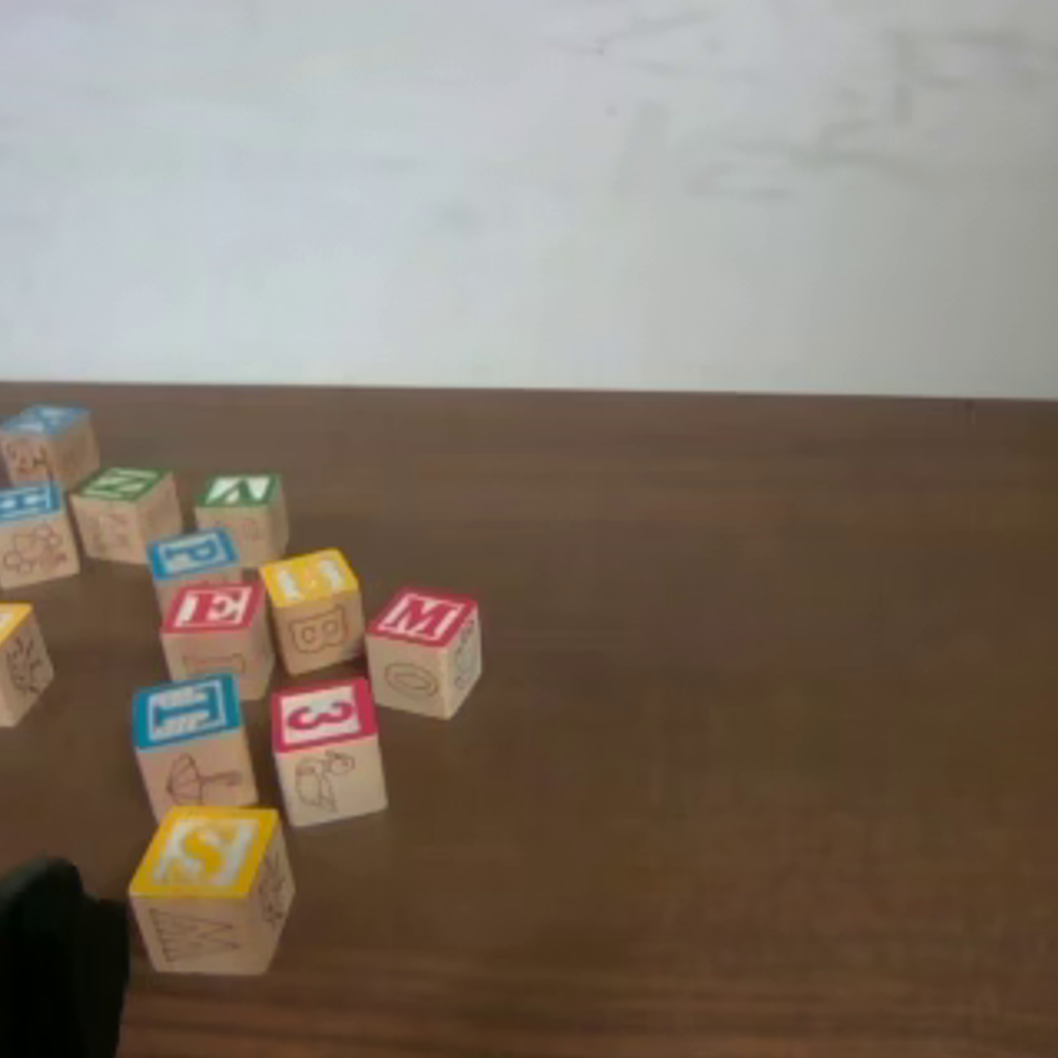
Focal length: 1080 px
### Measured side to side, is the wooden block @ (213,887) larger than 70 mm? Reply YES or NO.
NO.

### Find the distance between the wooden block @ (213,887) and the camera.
Roughly 272 mm from the viewpoint.

